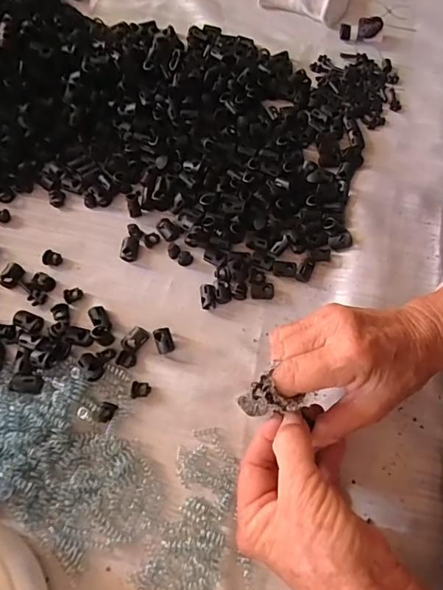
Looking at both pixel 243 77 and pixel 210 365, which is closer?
pixel 210 365

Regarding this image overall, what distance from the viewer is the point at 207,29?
0.456m

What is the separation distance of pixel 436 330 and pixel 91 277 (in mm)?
272

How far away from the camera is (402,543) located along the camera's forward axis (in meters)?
0.272

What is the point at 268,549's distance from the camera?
23.9cm

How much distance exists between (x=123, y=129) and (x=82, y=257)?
13.3cm

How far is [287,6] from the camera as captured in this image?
47.5 centimetres

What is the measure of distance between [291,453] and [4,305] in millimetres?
260

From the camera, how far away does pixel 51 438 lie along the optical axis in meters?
0.316

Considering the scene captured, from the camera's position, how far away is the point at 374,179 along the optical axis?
1.239 ft

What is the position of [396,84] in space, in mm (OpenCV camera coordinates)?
(180, -216, 413)

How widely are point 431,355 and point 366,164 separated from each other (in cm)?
20.6

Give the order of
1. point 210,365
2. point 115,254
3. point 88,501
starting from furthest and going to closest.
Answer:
1. point 115,254
2. point 210,365
3. point 88,501

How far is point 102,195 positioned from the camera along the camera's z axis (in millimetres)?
402

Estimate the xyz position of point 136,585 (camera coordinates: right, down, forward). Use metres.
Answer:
(-0.049, 0.180, 0.287)

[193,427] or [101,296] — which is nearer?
[193,427]

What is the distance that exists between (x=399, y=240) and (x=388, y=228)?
15 millimetres

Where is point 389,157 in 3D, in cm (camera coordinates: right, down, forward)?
(16.2, -13.2, 38.7)

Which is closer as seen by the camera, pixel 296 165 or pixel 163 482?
pixel 163 482

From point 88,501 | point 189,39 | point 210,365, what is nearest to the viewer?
point 88,501

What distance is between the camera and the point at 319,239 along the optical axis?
0.367m

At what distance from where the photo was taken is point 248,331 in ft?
1.148

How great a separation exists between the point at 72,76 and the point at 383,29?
0.320 metres
